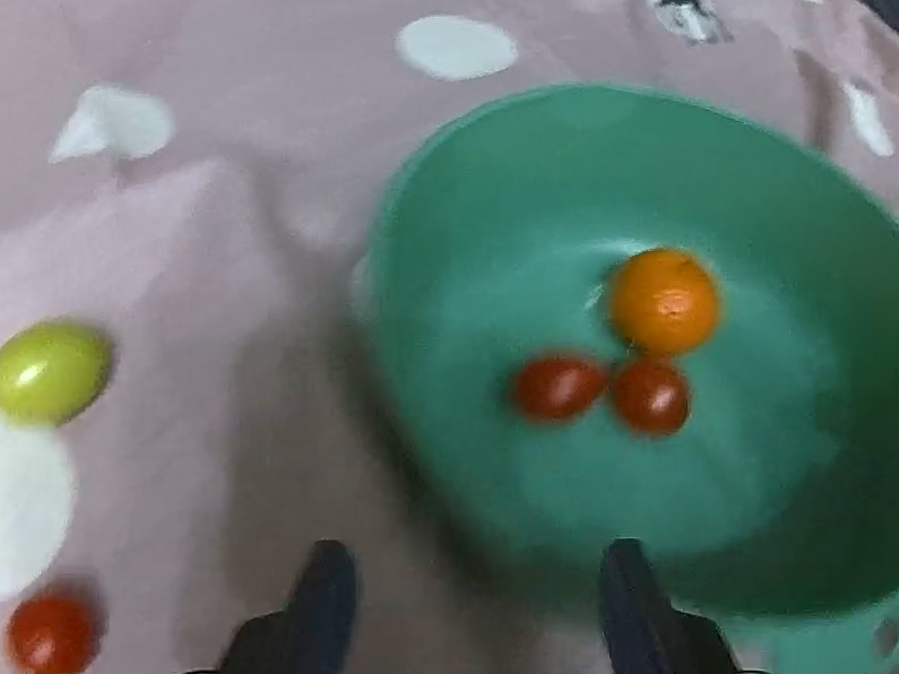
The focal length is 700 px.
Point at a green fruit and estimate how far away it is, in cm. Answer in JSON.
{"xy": [52, 366], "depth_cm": 20.5}
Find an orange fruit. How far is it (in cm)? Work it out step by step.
Location: (662, 295)
Edge pixels: (607, 301), (720, 301)
Apparent span = 720 - 607 = 113 px
Physical span: about 4.4 cm
Distance from the camera = focal length * physical span / apparent span = 700 * 4.4 / 113 = 27.3 cm
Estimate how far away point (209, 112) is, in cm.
31.3
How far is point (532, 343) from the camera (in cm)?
26.6
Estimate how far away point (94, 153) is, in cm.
25.6
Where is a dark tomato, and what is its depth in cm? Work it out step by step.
Location: (649, 392)
Edge pixels: (611, 396), (689, 396)
Apparent span = 689 - 611 = 78 px
Physical span: about 2.8 cm
Distance from the camera = focal length * physical span / apparent span = 700 * 2.8 / 78 = 25.1 cm
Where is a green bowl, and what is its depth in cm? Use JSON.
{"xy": [806, 515], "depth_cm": 23.5}
